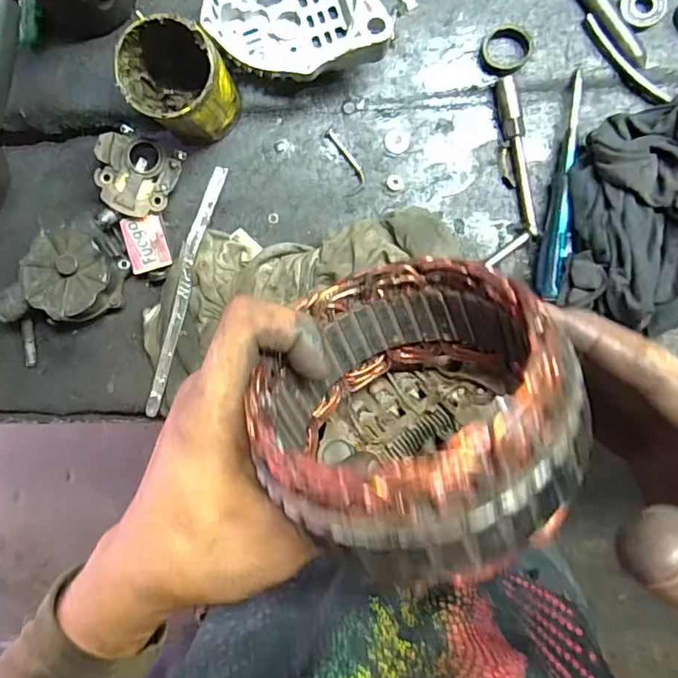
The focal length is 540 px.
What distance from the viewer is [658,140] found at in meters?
0.418

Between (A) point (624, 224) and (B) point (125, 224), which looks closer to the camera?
(A) point (624, 224)

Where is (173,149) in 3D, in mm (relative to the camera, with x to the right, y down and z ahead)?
(-152, -175, 456)

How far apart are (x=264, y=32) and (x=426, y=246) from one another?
0.238 metres

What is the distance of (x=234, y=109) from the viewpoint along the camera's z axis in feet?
1.479

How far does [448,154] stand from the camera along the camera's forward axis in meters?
0.471

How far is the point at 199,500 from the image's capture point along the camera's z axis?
8.50 inches

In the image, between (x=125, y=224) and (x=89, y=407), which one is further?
(x=89, y=407)

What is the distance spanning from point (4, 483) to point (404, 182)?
144.4cm

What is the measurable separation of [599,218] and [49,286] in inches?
17.53

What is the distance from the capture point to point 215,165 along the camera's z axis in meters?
0.468

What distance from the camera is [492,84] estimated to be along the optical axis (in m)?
0.463

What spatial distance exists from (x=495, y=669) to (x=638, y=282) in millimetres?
265

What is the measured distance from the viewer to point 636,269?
40.8cm

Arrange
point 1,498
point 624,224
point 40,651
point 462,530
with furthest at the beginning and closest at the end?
1. point 1,498
2. point 624,224
3. point 40,651
4. point 462,530

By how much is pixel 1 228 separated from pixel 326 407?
1.379ft

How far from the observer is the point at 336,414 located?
284 millimetres

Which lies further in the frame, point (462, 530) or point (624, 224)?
point (624, 224)

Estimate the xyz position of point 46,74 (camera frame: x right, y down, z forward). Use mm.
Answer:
(-284, -257, 457)

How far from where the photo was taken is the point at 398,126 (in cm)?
46.6

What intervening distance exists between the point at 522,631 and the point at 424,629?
0.215 ft

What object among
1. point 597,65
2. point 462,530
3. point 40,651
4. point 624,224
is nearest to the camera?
point 462,530

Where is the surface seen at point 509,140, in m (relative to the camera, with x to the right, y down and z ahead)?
(0.144, -0.174, 0.464)
